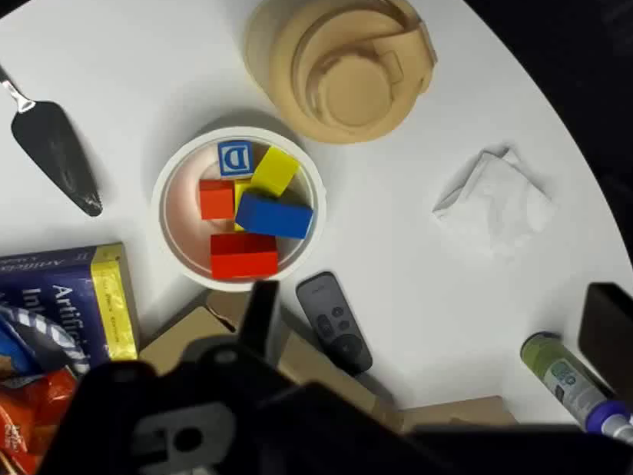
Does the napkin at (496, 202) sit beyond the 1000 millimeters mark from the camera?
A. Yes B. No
B
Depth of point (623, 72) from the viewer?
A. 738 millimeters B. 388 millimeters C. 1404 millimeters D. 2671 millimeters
C
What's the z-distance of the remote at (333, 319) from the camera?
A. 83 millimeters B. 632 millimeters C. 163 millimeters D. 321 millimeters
B
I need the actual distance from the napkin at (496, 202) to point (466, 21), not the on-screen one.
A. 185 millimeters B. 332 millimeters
A
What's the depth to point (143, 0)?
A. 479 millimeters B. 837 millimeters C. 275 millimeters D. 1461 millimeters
A
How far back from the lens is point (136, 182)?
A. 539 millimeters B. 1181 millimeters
A
